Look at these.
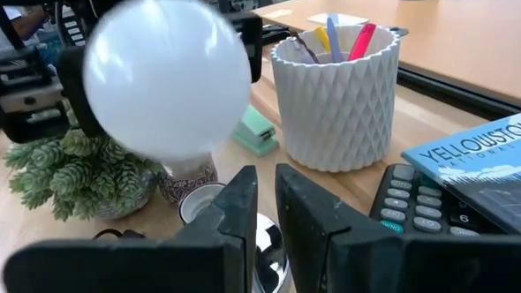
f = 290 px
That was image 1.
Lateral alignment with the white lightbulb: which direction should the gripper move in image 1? left
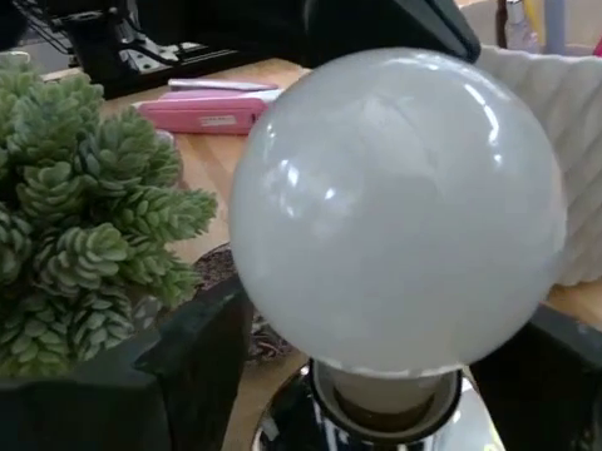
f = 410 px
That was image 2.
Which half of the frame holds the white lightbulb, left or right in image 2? right
